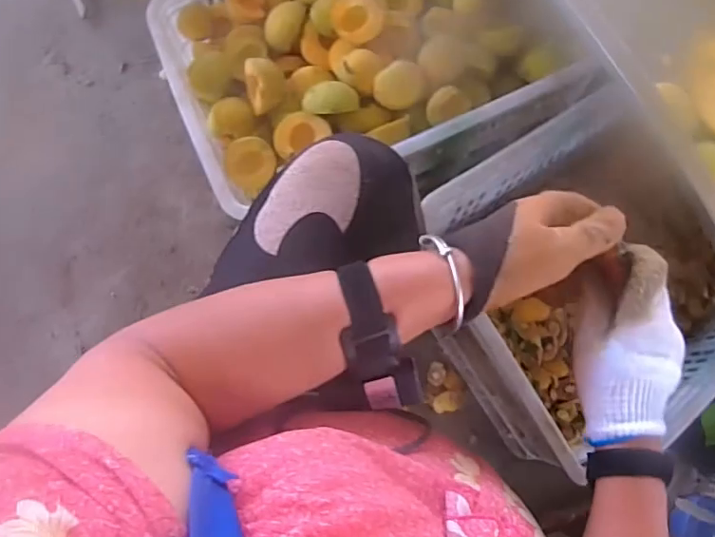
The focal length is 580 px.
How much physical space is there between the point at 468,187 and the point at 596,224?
0.250 meters

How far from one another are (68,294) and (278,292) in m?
0.621

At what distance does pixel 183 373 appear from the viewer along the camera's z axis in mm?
325

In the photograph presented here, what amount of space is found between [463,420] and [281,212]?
502 mm

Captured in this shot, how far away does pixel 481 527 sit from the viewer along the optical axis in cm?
30.3

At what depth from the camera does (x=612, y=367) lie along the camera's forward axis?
379 mm

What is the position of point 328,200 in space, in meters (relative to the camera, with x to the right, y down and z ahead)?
(-0.022, -0.053, 0.449)

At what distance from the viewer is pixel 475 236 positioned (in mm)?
379

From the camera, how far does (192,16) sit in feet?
2.308

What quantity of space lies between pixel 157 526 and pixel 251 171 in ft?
1.642

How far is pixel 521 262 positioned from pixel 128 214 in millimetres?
702

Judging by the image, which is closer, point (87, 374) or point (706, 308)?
point (87, 374)

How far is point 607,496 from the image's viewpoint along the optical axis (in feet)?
1.213

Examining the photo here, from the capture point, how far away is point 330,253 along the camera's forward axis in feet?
1.468

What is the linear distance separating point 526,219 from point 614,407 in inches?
5.91

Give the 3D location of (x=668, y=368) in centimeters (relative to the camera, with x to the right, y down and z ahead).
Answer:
(23.2, 7.9, 38.8)

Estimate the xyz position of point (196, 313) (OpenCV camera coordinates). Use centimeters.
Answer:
(-9.7, 2.8, 34.2)

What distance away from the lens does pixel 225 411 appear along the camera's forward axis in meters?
0.342

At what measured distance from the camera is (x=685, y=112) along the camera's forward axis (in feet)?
1.447
